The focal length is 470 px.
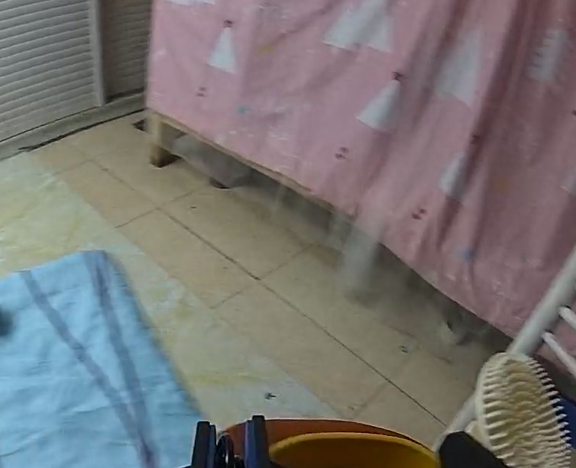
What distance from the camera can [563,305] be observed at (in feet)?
1.464

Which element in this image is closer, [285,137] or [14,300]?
[14,300]

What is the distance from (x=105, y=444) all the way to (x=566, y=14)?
119.7 centimetres

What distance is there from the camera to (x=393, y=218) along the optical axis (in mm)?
1233

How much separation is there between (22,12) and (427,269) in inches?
71.00

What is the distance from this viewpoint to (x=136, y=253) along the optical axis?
1.452 metres

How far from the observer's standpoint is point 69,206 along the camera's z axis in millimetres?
1603

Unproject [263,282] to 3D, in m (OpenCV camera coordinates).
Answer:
(-0.073, 0.147, 1.434)

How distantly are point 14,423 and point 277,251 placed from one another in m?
1.347

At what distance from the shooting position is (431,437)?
1.086 meters

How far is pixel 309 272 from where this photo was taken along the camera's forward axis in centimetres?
149.8

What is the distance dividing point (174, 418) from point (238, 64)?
1.348 m

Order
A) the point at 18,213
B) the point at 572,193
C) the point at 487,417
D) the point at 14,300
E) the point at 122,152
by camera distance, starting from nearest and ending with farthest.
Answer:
the point at 487,417 → the point at 14,300 → the point at 572,193 → the point at 18,213 → the point at 122,152

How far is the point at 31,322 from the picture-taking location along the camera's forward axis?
26.9cm

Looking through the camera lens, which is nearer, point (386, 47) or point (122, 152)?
point (386, 47)

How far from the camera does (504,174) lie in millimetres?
1075

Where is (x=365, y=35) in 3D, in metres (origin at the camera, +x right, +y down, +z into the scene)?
(0.220, -0.546, 1.192)

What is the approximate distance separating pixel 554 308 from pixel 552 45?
0.790m

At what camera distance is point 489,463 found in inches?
5.16

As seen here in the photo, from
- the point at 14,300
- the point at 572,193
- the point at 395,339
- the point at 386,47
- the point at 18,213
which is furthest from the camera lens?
the point at 18,213

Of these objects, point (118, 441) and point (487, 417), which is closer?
point (487, 417)

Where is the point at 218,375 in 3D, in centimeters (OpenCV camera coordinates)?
(-17.2, 35.5, 113.6)

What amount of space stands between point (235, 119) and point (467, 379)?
107.2 cm
